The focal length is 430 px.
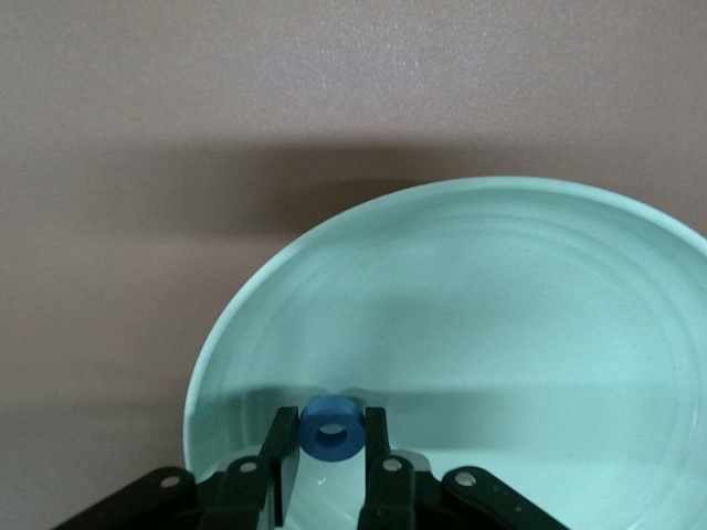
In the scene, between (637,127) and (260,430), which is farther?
(260,430)

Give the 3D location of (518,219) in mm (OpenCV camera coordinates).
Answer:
(48, -15, 128)

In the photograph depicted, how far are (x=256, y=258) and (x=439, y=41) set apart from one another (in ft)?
0.291

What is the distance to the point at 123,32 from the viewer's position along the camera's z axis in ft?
0.409

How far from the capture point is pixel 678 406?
0.150 meters

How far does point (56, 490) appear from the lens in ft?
0.603

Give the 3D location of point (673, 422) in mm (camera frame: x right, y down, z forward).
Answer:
(113, 55, 152)

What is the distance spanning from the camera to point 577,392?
0.154 metres

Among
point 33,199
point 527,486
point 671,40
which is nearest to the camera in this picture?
point 671,40

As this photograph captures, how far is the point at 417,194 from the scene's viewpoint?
0.111 m

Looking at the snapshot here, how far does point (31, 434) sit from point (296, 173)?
0.509ft

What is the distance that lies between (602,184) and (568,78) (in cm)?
3.5

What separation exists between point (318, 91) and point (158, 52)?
0.049m

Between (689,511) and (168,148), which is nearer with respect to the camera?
(168,148)

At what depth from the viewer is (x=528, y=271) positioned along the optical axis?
0.454ft

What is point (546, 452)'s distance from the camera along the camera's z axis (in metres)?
0.163

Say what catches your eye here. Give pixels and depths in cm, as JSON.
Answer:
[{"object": "green plate", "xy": [531, 331], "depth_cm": 14.7}]

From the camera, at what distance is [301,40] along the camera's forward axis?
124mm
